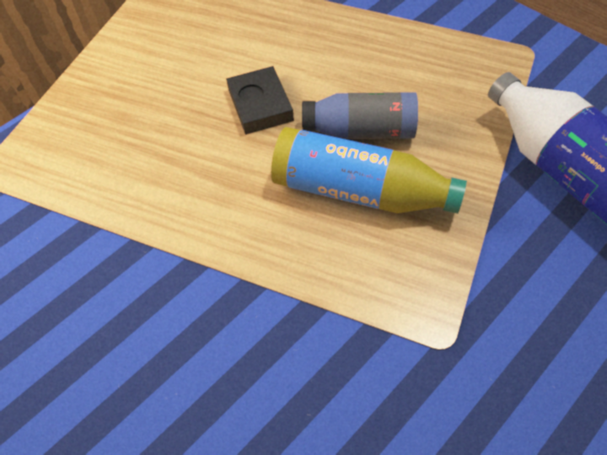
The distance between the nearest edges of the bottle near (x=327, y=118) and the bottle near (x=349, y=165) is 1.5 cm.
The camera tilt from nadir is 32 deg.
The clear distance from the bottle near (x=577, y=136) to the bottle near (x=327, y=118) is 7.0 cm.
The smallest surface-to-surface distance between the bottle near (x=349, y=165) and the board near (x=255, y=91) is 3.9 cm.
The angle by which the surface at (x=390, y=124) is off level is 64 deg.
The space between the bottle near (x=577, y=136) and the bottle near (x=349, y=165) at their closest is 6.9 cm.
